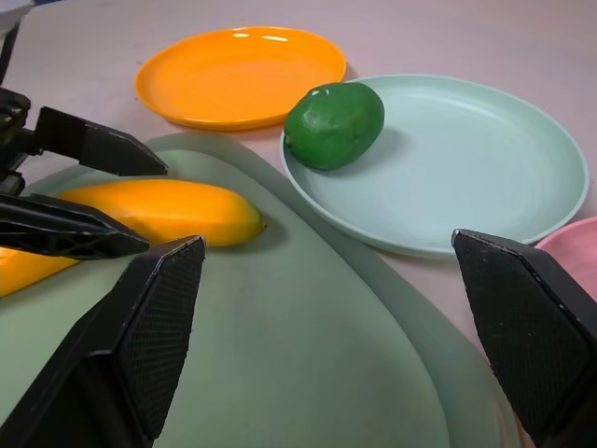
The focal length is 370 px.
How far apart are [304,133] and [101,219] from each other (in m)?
0.132

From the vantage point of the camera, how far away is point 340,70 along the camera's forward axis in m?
0.340

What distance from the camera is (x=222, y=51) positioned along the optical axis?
1.331ft

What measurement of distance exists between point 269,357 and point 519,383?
118 mm

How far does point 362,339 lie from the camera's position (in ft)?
0.579

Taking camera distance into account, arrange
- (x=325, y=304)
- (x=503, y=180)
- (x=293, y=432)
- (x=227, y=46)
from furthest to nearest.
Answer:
(x=227, y=46)
(x=503, y=180)
(x=325, y=304)
(x=293, y=432)

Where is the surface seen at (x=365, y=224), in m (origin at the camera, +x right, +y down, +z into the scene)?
(0.044, 0.001, 0.226)

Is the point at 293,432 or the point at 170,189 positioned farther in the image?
the point at 170,189

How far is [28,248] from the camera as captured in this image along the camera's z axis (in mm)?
155

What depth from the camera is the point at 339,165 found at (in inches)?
9.89

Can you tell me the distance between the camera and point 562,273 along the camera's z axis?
70mm

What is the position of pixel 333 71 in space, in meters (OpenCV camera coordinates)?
(0.038, -0.147, 0.354)

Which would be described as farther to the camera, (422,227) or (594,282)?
(422,227)

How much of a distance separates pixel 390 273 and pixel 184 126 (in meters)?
0.214

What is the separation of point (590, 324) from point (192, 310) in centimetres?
8.1

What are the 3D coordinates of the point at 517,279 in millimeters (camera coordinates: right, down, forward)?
(45, 11, 74)

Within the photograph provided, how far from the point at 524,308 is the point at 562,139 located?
0.241m

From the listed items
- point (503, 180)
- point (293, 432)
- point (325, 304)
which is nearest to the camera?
point (293, 432)

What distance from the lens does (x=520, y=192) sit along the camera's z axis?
9.19 inches

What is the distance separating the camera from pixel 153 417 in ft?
0.223

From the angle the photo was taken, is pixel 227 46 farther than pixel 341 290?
Yes

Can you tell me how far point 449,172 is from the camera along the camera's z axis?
0.253 meters

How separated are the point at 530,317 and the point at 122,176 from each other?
25.2 cm
